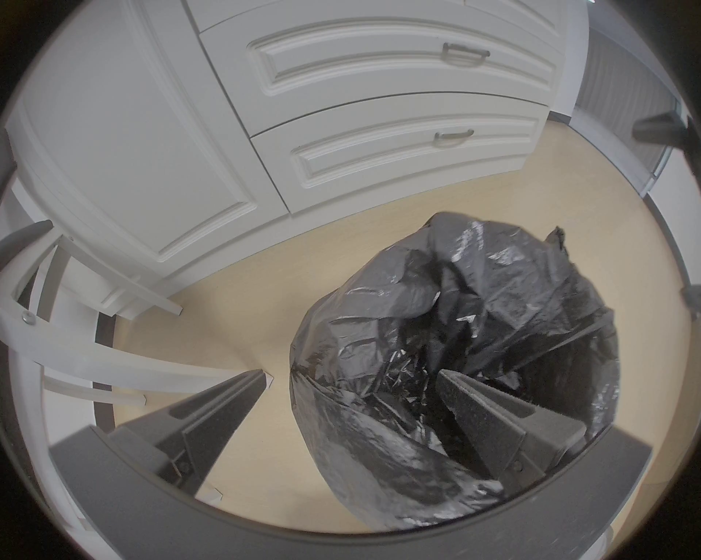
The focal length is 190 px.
Prompt: Quick one: depth of point x=378, y=187? Use a full sentence.
Response: Relative to the camera, point x=378, y=187 sits at a depth of 416 millimetres.

Prompt: How far is point x=258, y=173 from where the picture was taken? Tell me briefly.
Response: The camera's distance to point x=258, y=173 comes out to 289 millimetres.

Prompt: What is the distance between the camera and point x=402, y=142? Tell me briefly.
Response: Along the camera's viewing axis, point x=402, y=142 is 320 millimetres out.

Prompt: I need to know if point x=276, y=144 is closer than 400 millimetres to the camera.
Response: yes

Prompt: What's the z-distance of point x=458, y=267 from the camera? Tell me briefly.
Response: From the lens, point x=458, y=267 is about 122 millimetres away.

Prompt: depth of point x=311, y=268
Tell me briefly.
Response: From the lens, point x=311, y=268 is about 421 millimetres away.

Prompt: What's the 3D distance point x=378, y=187 to point x=276, y=144? Tell me briefly.
Response: Point x=378, y=187 and point x=276, y=144 are 246 millimetres apart.

